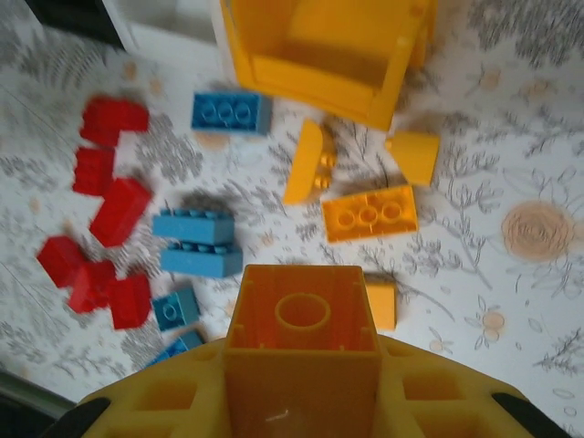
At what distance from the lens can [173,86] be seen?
331 mm

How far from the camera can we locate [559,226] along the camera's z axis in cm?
22.5

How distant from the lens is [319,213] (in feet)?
0.928

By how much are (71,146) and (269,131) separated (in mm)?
238

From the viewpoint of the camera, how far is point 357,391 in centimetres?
7.5

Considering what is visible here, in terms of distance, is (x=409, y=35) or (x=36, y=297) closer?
(x=409, y=35)

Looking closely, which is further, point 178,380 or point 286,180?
point 286,180

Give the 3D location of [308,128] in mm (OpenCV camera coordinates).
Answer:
(10, -64, 251)

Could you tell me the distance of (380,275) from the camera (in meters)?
0.267

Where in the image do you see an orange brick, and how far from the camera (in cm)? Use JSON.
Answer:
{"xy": [301, 319], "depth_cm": 10.0}

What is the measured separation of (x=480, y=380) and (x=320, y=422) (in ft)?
0.116

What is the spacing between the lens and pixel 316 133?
249 millimetres

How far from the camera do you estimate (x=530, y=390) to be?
0.233 m

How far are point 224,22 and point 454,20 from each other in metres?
0.157

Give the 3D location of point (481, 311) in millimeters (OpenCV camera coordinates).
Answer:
(128, 64, 243)

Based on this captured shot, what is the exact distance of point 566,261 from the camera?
22.4 centimetres

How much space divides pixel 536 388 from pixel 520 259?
0.280ft

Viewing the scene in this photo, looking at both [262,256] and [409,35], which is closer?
[409,35]

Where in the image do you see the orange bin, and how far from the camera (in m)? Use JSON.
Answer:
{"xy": [319, 46], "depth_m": 0.274}
